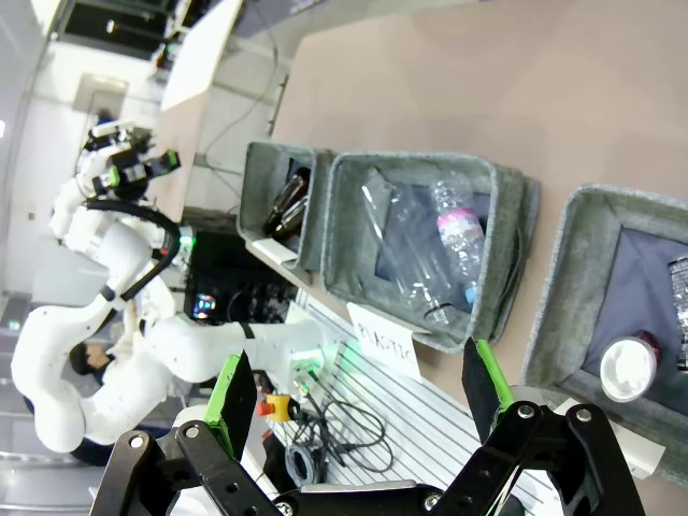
### Give the depth of point (429, 430) relative to the camera.
1: 160 mm
2: 334 mm
3: 77 mm
4: 698 mm
4

### Give the depth of point (454, 343) relative to the camera.
1: 965 mm
2: 448 mm
3: 657 mm
4: 1418 mm
2

### Give the depth of point (66, 49) relative to the camera.
1: 6170 mm
2: 3791 mm
3: 10043 mm
4: 16346 mm
2

### Give the depth of point (11, 239) relative to the camera.
1: 1954 mm
2: 3949 mm
2

### Give the depth of point (302, 260) relative to the camera.
1: 685 mm
2: 1385 mm
1

### Give the depth of point (486, 69) relative to the camera.
1: 796 mm
2: 322 mm
3: 205 mm
4: 507 mm
4

### How much distance separates the camera from point (357, 390)?
1: 1803 mm
2: 856 mm
2

